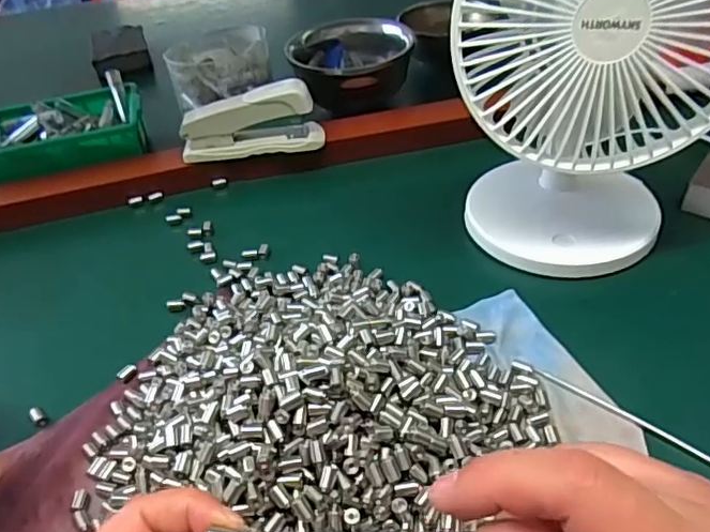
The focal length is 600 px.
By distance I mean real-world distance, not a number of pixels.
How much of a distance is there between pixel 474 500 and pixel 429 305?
23.7cm

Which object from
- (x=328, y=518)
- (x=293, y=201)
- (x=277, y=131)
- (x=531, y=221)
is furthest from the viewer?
(x=293, y=201)

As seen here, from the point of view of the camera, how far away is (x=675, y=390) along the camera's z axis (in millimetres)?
472

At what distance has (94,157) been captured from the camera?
1.827 feet

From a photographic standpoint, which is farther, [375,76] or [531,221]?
[375,76]

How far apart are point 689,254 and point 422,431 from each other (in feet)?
0.955

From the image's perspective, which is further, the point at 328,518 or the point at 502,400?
the point at 502,400

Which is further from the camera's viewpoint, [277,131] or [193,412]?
[277,131]

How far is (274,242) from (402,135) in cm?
16.4

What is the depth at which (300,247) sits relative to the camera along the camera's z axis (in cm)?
60.3

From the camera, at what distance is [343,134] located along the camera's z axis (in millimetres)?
606

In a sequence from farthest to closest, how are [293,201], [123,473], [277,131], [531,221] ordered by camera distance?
1. [293,201]
2. [277,131]
3. [531,221]
4. [123,473]

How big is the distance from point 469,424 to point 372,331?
0.077 meters

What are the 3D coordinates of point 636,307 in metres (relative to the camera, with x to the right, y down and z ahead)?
(0.227, 0.034, 0.497)

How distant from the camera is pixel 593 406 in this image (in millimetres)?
340

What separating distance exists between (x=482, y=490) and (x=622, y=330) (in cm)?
38.3

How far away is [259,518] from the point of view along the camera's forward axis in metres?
0.284

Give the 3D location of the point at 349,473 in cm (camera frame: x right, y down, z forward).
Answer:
(-0.3, 10.2, 28.9)

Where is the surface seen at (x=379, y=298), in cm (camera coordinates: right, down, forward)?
(1.6, 2.3, 41.5)

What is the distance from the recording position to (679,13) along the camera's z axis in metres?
0.358

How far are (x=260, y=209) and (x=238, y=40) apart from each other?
179 mm

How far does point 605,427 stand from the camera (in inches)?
12.97

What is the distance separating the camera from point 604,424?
0.330m
